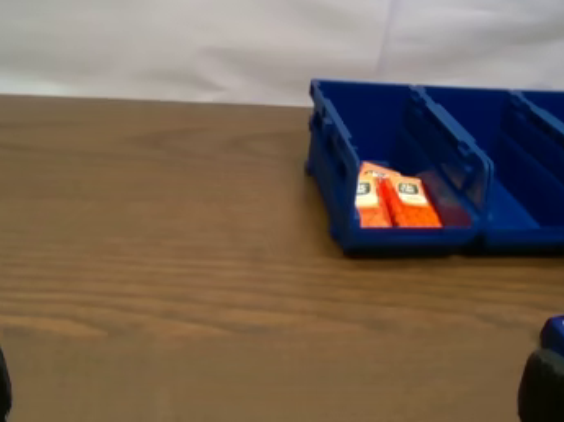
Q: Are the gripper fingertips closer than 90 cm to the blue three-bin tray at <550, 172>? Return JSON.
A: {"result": true}
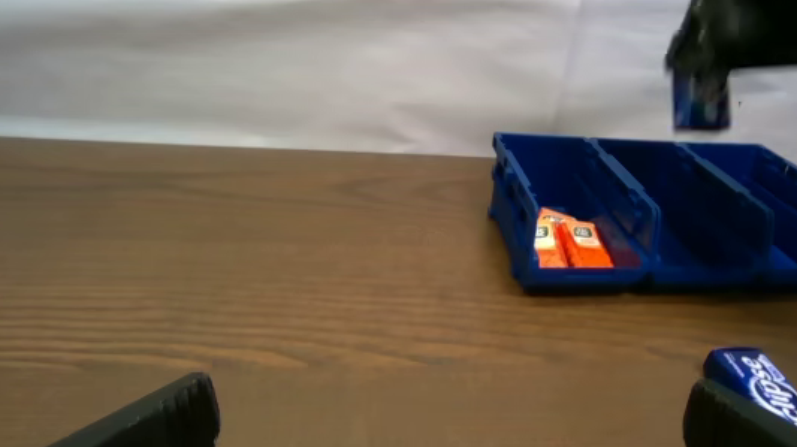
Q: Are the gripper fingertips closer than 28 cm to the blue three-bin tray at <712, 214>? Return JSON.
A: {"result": false}
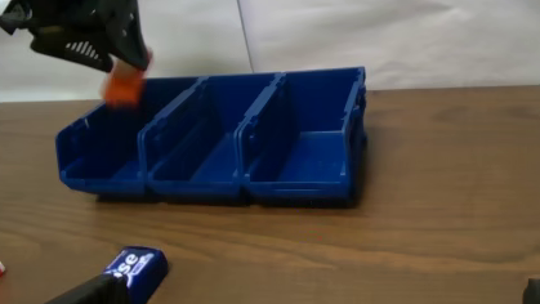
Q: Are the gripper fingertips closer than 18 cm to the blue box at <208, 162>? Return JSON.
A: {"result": false}
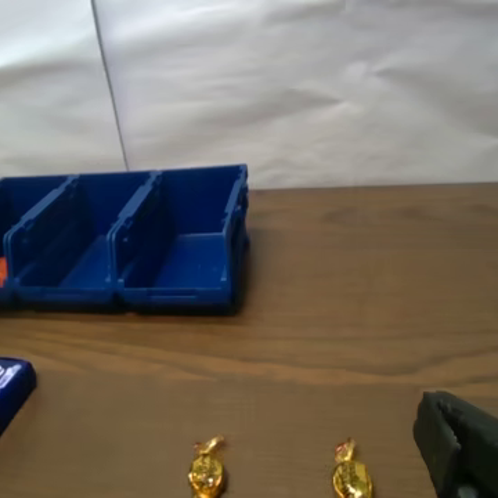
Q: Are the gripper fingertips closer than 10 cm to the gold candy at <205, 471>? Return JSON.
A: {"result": false}
